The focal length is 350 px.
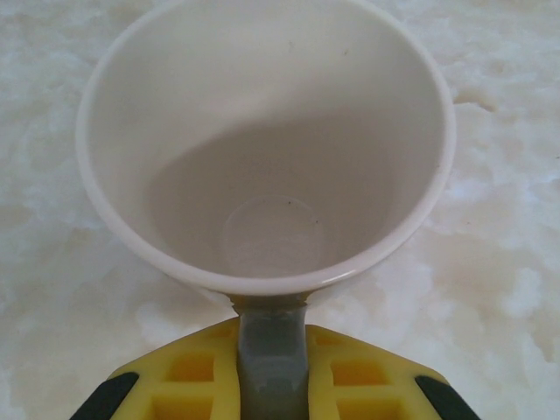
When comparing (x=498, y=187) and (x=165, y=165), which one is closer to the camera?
(x=165, y=165)

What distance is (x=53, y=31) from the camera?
212 millimetres

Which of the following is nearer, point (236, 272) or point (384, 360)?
point (384, 360)

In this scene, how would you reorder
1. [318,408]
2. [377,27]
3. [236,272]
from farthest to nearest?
[236,272] → [377,27] → [318,408]

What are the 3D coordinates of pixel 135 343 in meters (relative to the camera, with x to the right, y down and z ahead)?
(-0.065, 0.061, 0.159)

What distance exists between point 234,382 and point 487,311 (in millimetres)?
146

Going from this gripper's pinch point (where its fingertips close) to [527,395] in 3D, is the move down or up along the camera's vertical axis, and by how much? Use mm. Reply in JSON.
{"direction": "down", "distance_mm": 45}

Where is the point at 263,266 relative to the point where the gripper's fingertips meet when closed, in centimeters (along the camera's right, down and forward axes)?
(-0.5, -1.1, 5.5)

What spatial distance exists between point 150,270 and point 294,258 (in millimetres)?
72

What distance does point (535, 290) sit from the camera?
0.161 meters

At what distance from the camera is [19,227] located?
0.581ft

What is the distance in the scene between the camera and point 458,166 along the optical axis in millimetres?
180

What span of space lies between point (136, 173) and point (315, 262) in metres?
0.085

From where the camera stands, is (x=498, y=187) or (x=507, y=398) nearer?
(x=507, y=398)

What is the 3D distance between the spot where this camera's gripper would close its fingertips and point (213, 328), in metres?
0.019

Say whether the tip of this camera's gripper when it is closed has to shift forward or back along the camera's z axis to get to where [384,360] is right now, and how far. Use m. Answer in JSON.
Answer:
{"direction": "back", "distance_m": 0.025}

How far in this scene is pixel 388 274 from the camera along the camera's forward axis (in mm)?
165

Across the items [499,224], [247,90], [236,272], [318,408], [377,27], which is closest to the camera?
[318,408]

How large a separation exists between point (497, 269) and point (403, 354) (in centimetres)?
6.2

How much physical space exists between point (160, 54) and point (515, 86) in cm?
19.9

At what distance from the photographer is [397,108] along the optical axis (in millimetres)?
87

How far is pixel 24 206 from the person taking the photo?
0.180 m

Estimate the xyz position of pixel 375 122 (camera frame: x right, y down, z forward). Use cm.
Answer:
(2.9, -2.5, 9.6)

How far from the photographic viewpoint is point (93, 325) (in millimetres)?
162

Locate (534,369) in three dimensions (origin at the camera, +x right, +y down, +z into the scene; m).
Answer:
(0.116, 0.070, 0.152)

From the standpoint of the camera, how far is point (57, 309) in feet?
0.541

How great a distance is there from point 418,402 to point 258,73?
0.091 m
